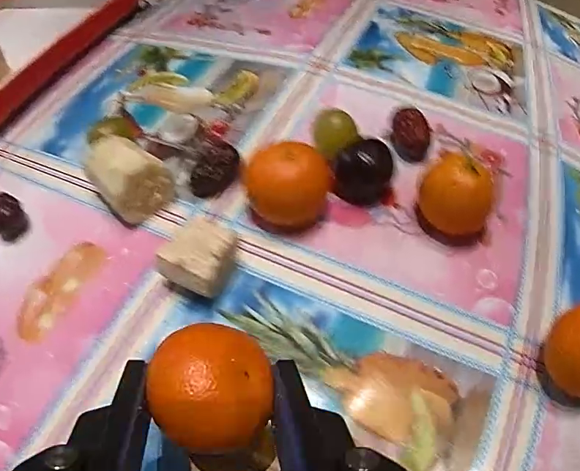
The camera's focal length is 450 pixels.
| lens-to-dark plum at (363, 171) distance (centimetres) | 19 |
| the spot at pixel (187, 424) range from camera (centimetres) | 9 |
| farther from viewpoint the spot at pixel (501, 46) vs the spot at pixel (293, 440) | spot at pixel (501, 46) |
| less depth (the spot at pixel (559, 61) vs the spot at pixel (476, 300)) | spot at pixel (476, 300) |
